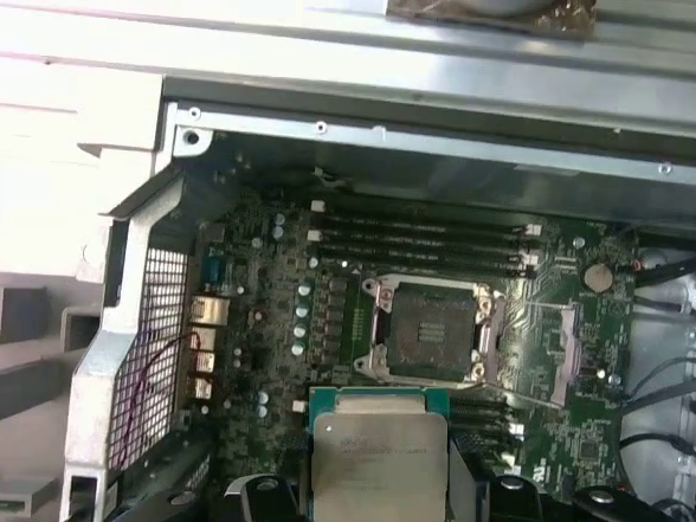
### Estimate depth: the spot at [171, 336]. Measure in cm.
~27.8 cm

### Checking: how far is the spot at [464, 6] from my camera right now in cm?
~35.7 cm

### Of the two, the spot at [249, 411] and the spot at [97, 487], which is closest to the camera?
the spot at [97, 487]

### If I'm looking through this camera, how far away is the spot at [543, 289] in cm?
~33.3 cm

### Need depth of the spot at [5, 133] from the camera. Measure in cm.
~35.4 cm

